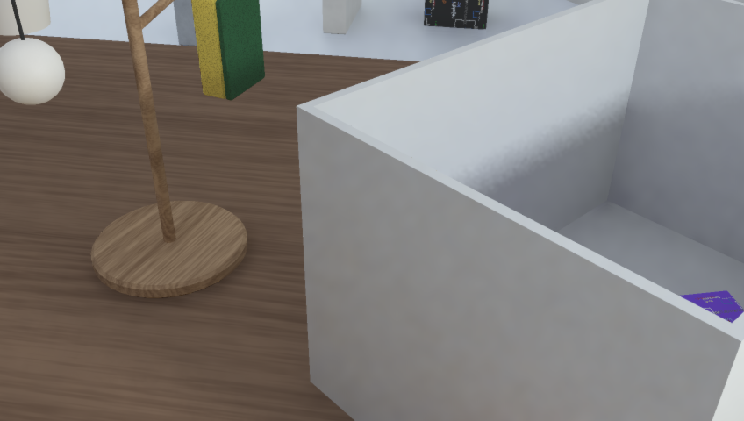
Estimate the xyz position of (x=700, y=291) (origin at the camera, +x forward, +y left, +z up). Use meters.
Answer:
(0.635, -0.277, -0.068)

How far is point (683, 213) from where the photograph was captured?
695mm

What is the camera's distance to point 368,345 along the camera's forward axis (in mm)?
467

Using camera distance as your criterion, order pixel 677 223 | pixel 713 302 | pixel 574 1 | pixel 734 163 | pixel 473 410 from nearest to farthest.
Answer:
pixel 473 410 < pixel 713 302 < pixel 734 163 < pixel 677 223 < pixel 574 1

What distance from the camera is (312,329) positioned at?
51.6 cm

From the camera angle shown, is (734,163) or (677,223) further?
(677,223)

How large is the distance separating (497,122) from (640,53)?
0.633ft

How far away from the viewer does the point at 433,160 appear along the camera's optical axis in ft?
1.733

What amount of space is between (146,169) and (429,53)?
2583 mm

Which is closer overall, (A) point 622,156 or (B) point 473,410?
(B) point 473,410

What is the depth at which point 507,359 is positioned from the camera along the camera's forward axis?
0.371m

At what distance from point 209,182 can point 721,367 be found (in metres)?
0.592

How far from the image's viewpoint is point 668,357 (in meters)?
0.296

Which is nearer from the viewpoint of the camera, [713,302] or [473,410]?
[473,410]

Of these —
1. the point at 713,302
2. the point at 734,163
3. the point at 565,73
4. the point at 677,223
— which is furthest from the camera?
the point at 677,223

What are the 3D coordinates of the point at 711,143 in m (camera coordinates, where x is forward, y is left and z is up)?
(0.650, -0.293, 0.058)

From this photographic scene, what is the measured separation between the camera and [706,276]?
0.652 metres

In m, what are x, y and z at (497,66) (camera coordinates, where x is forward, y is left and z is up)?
(0.534, -0.089, 0.102)

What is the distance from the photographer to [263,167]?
0.809m

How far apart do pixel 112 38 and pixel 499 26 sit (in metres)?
1.779

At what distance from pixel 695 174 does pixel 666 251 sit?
2.87 inches

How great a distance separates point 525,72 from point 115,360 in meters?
0.376

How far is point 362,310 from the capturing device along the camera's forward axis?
17.98 inches
